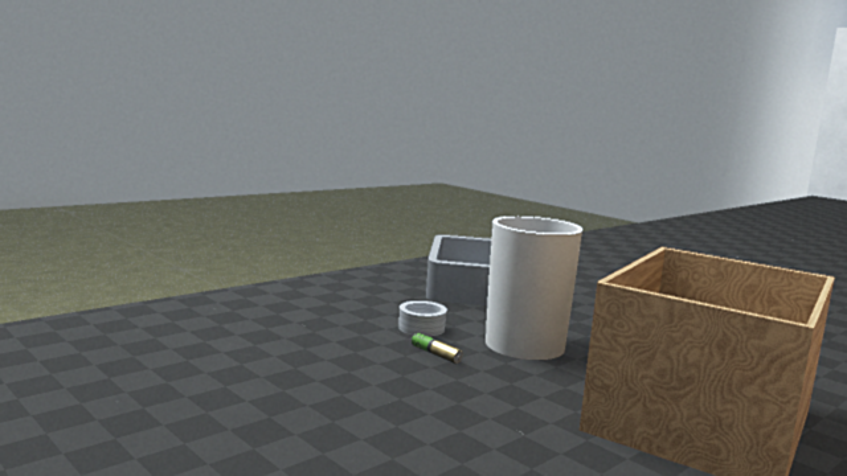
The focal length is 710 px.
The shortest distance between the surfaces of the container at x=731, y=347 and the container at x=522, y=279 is 55 mm.
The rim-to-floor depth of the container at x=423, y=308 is 13 mm.
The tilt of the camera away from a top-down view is 78 deg.
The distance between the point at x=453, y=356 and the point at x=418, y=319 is 62 mm.
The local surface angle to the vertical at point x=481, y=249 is 0 deg.
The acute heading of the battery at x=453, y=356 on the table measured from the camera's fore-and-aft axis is 46 deg.
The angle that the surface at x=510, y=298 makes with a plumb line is 2 deg.
